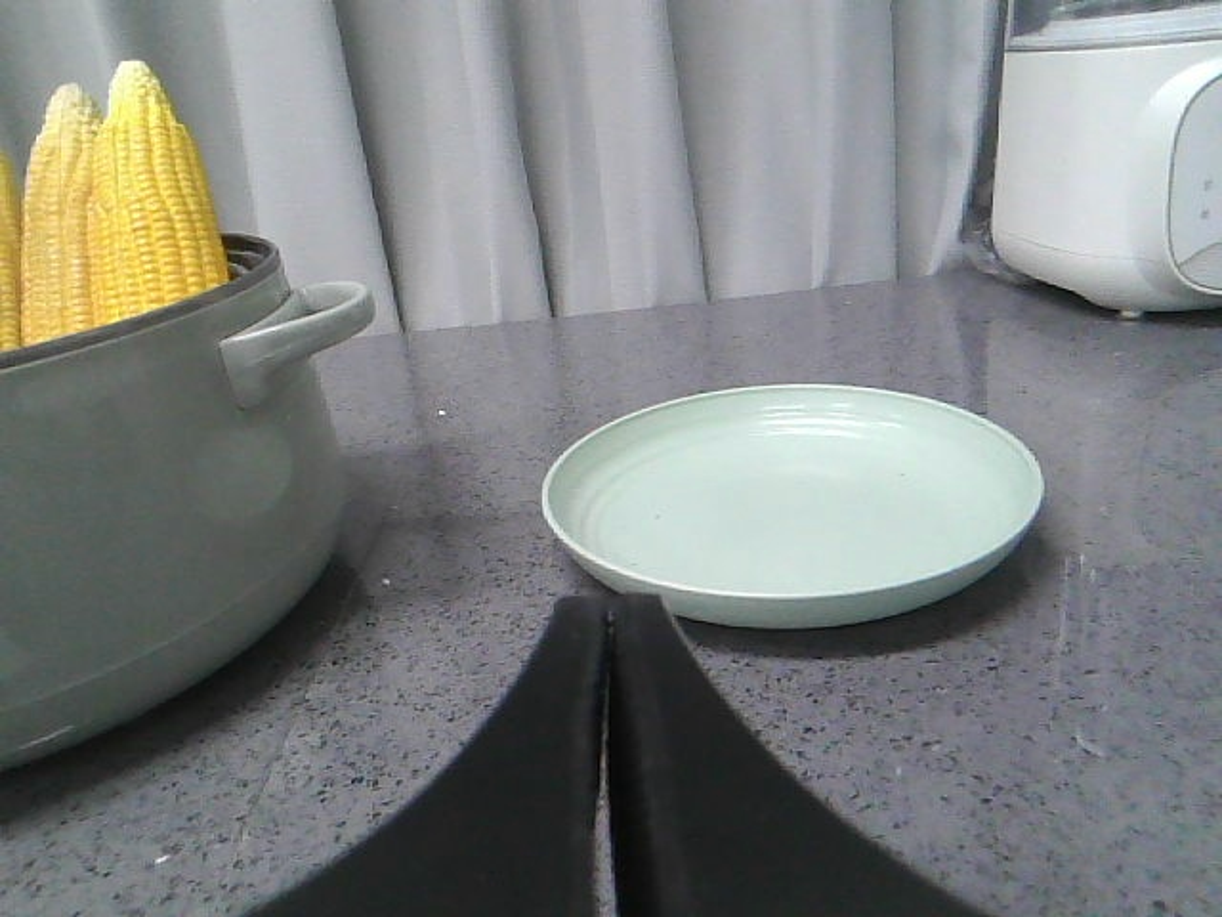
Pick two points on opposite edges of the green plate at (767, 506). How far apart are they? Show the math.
True span ≈ 18.7 cm
Opposite edges: (541, 506), (1041, 506)
Span in pixels = 1041 − 541 = 500 px
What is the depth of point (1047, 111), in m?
0.615
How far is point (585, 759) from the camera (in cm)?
8.0
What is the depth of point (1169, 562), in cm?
35.2
